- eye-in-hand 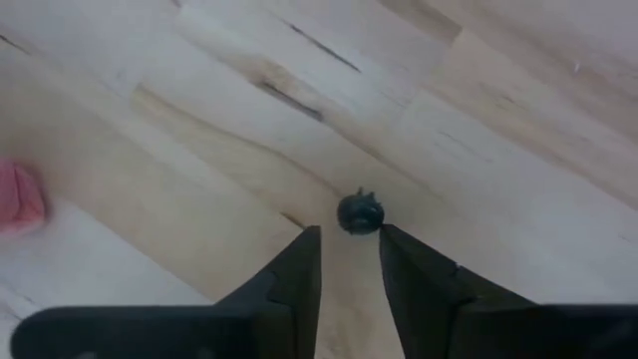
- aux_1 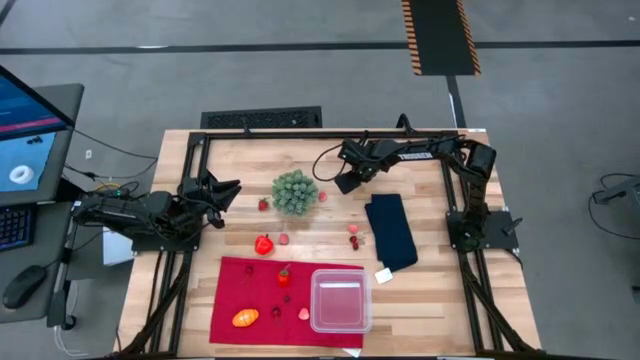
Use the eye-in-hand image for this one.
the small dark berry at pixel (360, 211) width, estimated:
0.016 m
